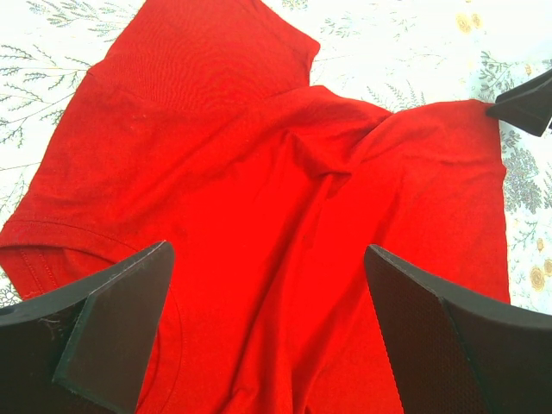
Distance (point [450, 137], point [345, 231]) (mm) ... 222
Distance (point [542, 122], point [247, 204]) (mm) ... 424
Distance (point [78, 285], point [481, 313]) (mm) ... 103
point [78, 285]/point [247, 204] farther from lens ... point [247, 204]
